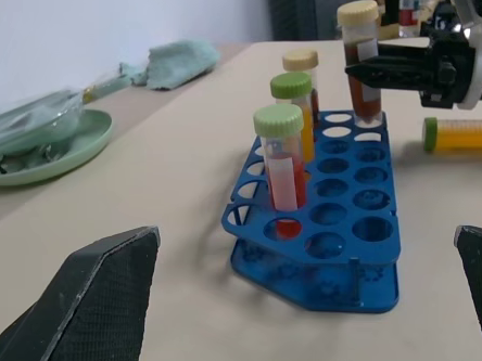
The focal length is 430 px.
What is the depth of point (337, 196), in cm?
32.5
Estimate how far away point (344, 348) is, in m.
0.26
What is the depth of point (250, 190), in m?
0.39
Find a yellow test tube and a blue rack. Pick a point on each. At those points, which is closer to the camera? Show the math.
Yellow test tube: pixel (445, 137), depth ~ 43.5 cm
Blue rack: pixel (337, 262), depth ~ 26.6 cm
Depths: 26.6 < 43.5
Answer: blue rack
